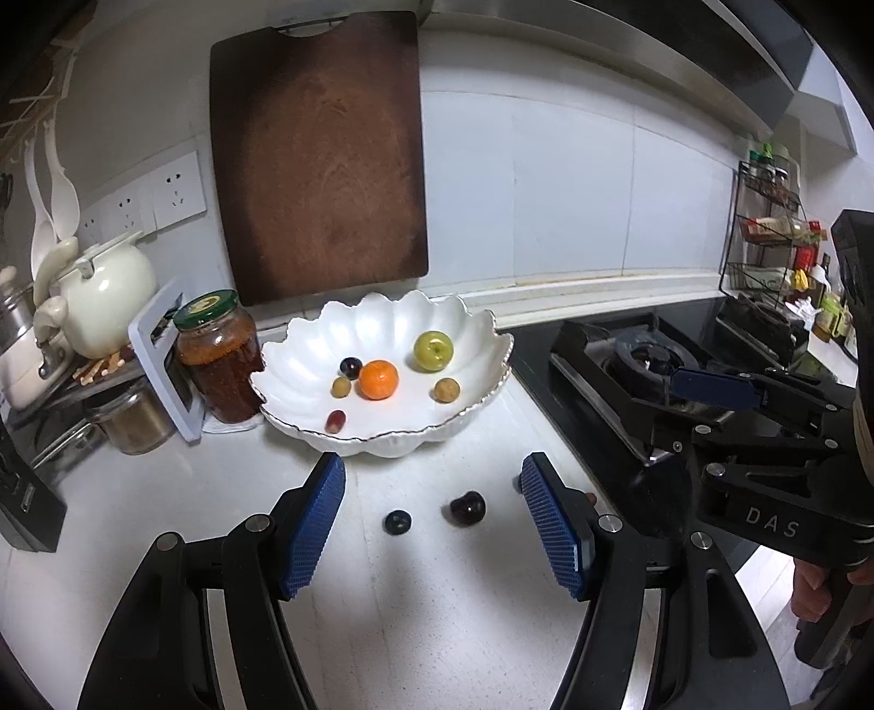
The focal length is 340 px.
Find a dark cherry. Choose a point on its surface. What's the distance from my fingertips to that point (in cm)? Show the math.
Where the fingertips would meet: pixel (432, 458), depth ≈ 13.1 cm
Dark cherry: pixel (468, 509), depth ≈ 24.4 cm
Ahead = object depth - fingertip depth = 24.4 - 13.1 = 11.3 cm
Right of the fingertips ≈ 2.8 cm
Down from the fingertips ≈ 7.2 cm
Distance = sqrt(ahead^2 + right^2 + down^2) = sqrt(11.3^2 + 2.8^2 + 7.2^2) = 13.7 cm
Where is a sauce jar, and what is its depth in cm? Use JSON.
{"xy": [217, 343], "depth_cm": 30.2}
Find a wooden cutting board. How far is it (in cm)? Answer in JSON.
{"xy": [314, 122], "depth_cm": 30.1}
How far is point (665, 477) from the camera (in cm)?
25.8
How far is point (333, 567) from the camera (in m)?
0.224
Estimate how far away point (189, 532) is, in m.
0.235
